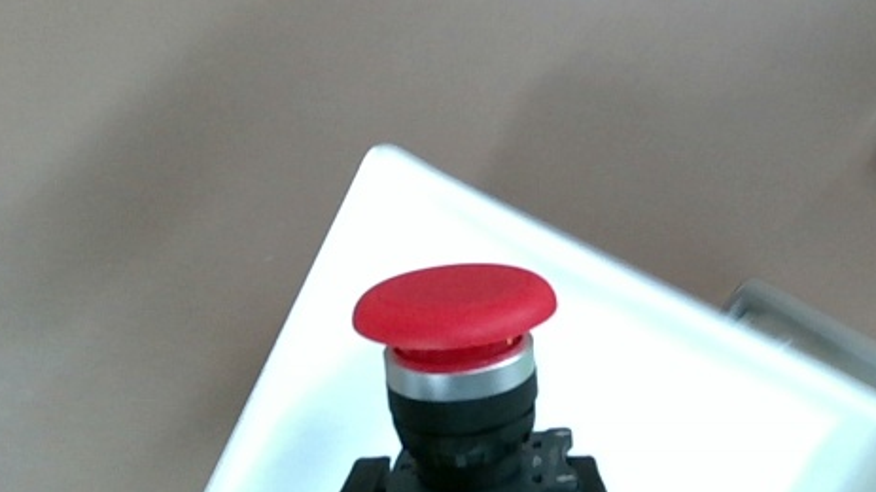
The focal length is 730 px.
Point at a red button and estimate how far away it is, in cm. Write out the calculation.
Location: (456, 315)
Edge pixels: (362, 332), (554, 300)
Span in the image = √((554 - 362)² + (332 - 300)²) = 195 px
Physical span ≈ 3.7 cm
Depth = focal length · physical span / span in the image = 730 · 3.7 / 195 = 13.9 cm
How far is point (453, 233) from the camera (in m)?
0.310
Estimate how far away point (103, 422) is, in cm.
48.3
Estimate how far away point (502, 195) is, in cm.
46.5
